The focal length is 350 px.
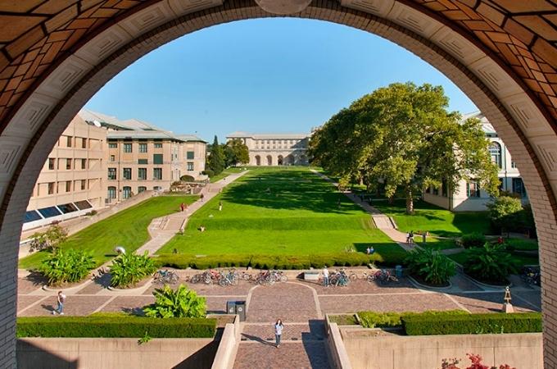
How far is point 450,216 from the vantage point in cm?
3944

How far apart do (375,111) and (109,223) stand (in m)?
31.9

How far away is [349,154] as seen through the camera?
43062mm

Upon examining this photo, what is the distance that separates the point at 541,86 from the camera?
5219 millimetres

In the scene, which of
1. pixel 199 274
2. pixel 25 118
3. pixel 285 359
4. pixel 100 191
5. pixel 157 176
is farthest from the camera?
pixel 157 176

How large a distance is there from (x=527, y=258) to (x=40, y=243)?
38.5 metres

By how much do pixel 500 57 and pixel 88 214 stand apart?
47.6m

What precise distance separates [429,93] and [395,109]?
172 inches

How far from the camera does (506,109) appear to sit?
618 centimetres

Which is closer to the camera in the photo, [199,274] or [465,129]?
[199,274]

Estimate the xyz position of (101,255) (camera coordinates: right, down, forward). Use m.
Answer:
(-14.27, 5.73, 28.67)

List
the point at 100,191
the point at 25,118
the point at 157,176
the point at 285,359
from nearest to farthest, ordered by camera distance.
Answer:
the point at 25,118, the point at 285,359, the point at 100,191, the point at 157,176

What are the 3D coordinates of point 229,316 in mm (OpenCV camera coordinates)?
(-2135, 5758, 15531)

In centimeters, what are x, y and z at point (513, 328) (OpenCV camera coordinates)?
(950, 582, 1435)

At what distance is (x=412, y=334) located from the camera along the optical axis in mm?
13977

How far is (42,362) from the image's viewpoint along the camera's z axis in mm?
13742

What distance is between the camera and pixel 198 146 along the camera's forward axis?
3041 inches

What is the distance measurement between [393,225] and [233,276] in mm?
21014

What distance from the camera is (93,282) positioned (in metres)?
22.2

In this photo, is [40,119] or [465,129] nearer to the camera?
[40,119]

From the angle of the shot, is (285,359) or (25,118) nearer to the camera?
(25,118)

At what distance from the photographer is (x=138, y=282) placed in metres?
21.9

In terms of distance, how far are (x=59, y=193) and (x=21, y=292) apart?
23.4 meters
